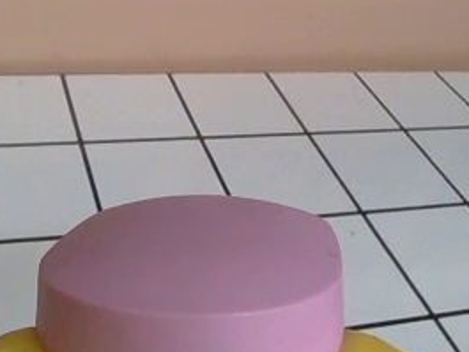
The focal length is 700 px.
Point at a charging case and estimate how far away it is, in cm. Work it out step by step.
Position in the image: (193, 299)
Edges: (43, 345), (340, 345)
Apparent size = 340 - 43 = 297 px
Physical size: about 3.5 cm
Depth = focal length * physical size / apparent size = 700 * 3.5 / 297 = 8.2 cm
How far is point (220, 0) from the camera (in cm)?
63.6
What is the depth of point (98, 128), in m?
0.567
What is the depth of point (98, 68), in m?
0.639
